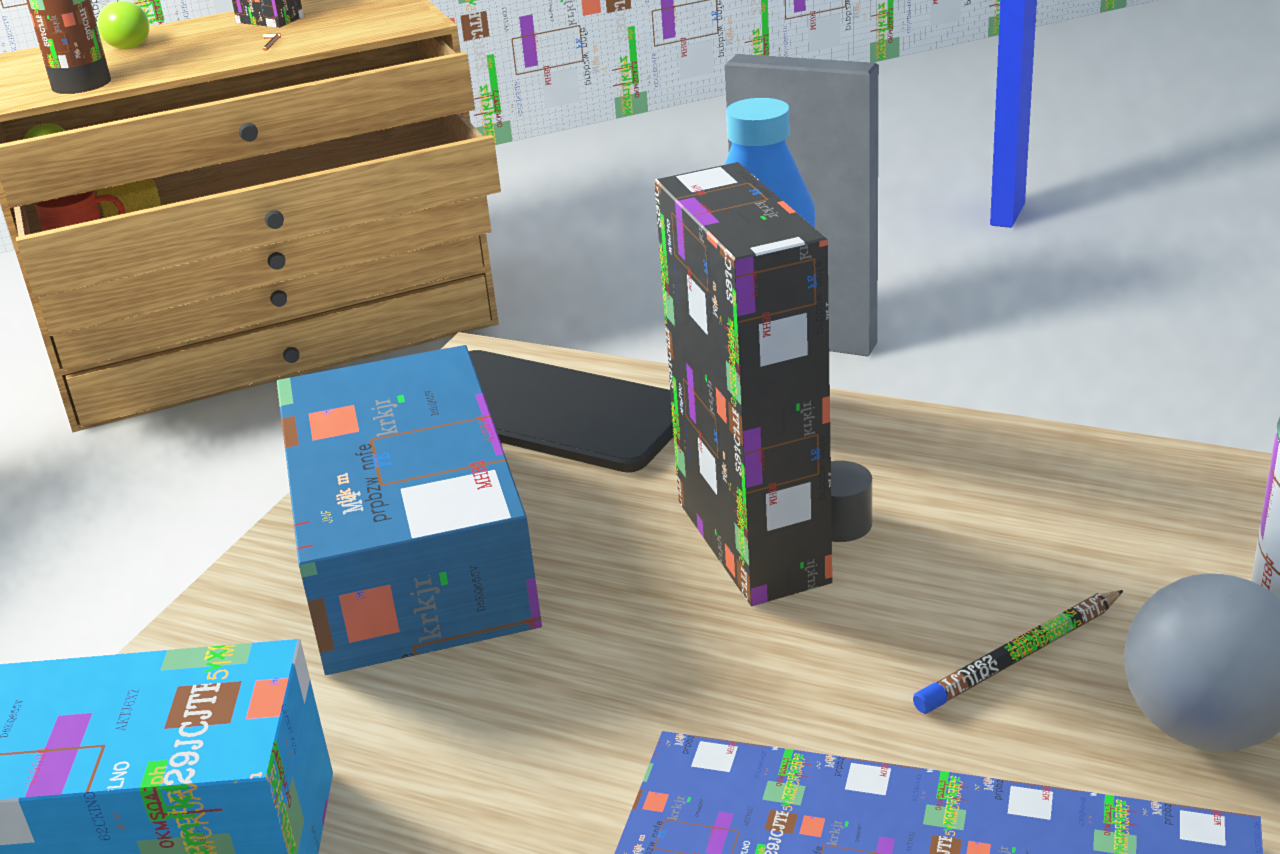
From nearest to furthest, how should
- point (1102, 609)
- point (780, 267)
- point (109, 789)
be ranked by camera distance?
point (109, 789), point (780, 267), point (1102, 609)

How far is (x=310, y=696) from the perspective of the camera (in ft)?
1.947

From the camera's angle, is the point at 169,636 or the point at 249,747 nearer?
the point at 249,747

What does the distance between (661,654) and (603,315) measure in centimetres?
209.2

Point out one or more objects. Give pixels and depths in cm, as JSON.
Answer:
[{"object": "ball", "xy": [1208, 661], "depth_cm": 55.9}, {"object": "phone", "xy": [574, 412], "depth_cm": 83.1}]

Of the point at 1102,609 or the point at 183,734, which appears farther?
the point at 1102,609

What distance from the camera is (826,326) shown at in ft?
2.072

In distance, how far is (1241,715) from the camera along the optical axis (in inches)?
22.03

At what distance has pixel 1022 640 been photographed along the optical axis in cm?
64.5

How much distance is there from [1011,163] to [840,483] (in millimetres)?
2261

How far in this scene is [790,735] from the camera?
62.1cm

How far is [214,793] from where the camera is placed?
0.524 m

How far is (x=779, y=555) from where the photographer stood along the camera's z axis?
2.238ft

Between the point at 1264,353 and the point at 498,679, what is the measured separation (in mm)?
2089

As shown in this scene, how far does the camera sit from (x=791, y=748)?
2.016ft

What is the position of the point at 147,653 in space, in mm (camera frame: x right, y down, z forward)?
(-185, 85, 583)

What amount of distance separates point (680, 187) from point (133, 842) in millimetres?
338

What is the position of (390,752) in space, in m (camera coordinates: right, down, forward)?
(-0.101, 0.132, 0.630)
